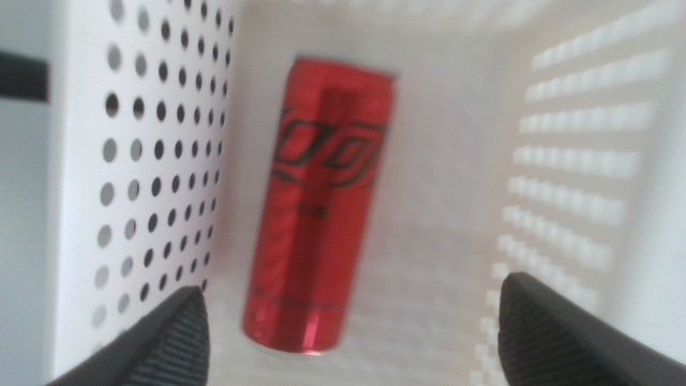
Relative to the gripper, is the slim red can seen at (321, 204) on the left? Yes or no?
Yes.
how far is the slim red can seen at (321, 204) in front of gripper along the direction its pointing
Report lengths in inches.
4.1 in.
